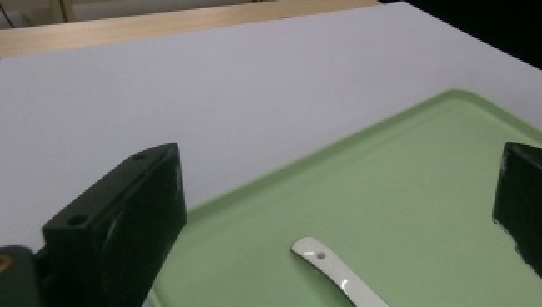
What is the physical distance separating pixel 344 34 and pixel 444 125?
205 millimetres

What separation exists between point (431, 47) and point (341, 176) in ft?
1.08

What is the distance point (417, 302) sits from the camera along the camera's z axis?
0.20 metres

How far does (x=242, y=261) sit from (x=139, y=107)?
16.1 centimetres

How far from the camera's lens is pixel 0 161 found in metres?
0.24

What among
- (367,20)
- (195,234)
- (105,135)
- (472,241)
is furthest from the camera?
(367,20)

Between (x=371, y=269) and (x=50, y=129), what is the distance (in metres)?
0.24

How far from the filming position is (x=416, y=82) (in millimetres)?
409

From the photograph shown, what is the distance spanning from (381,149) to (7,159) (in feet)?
0.88

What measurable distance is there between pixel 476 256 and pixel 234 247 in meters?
0.16

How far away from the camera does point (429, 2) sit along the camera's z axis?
1.08 m

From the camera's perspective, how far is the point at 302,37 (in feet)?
1.47

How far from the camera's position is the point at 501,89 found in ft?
1.41

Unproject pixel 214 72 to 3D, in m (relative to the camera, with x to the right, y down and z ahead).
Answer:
(-0.054, -0.080, 0.356)

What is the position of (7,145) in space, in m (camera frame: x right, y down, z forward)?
(-0.173, -0.005, 0.253)

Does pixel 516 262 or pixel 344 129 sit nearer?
pixel 516 262

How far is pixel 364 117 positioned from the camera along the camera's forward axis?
13.33 inches

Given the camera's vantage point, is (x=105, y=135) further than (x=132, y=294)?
Yes

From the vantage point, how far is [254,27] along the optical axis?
0.45 meters

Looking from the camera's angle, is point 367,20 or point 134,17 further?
point 367,20

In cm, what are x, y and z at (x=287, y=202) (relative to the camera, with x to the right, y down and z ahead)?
(1.2, 3.3, 24.6)

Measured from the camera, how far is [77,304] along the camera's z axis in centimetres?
6.1

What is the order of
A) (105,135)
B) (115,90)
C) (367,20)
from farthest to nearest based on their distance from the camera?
(367,20)
(115,90)
(105,135)
